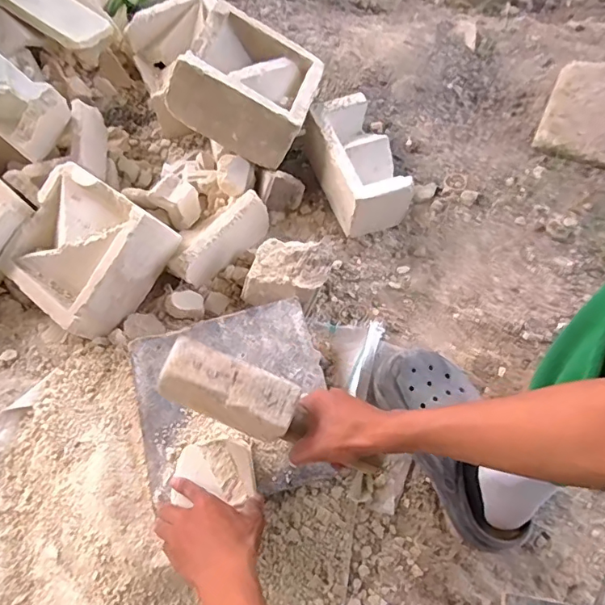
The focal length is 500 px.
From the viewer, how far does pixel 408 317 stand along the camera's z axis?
2.517 ft

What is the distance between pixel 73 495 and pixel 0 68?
654 mm

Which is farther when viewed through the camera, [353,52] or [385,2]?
[385,2]

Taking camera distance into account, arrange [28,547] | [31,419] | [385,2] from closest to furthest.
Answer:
[28,547], [31,419], [385,2]

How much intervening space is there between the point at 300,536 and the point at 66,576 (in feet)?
0.908

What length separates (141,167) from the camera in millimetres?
898

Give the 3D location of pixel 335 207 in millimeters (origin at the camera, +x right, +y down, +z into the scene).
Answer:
(53, -153, 839)

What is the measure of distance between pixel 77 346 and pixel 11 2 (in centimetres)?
60.3

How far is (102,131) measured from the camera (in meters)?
0.862

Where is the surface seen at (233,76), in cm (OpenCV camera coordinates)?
(-10.2, -32.2, 74.0)

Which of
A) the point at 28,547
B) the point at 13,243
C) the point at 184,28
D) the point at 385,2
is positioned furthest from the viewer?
the point at 385,2

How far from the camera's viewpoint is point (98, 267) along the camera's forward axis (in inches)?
26.84

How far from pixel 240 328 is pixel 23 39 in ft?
2.179

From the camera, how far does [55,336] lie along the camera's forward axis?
2.399 ft

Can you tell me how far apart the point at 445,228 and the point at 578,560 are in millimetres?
504

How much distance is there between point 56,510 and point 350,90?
0.844 metres

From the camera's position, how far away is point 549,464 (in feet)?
1.208

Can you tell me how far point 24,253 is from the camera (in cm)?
73.2

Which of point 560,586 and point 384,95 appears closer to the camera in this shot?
point 560,586

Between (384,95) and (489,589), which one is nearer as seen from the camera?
(489,589)

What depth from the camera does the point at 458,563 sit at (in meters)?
0.600

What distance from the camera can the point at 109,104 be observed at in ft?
3.156

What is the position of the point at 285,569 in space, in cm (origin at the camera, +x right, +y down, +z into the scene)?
(-2.0, 32.1, 56.8)
